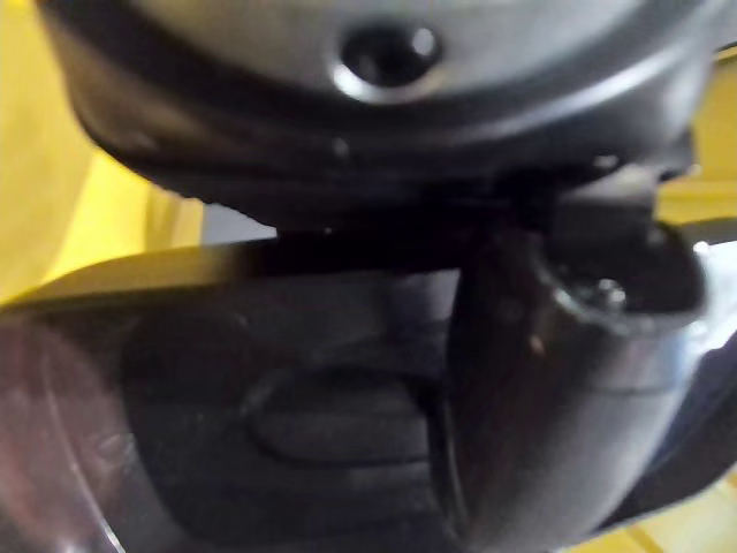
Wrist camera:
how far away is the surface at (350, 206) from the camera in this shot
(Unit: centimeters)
6.5
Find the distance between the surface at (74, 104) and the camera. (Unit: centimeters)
5.5
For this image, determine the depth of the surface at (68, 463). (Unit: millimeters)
84
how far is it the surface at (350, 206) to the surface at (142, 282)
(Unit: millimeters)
50
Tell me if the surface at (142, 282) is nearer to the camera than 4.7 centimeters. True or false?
false
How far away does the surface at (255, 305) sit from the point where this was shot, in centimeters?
7.3
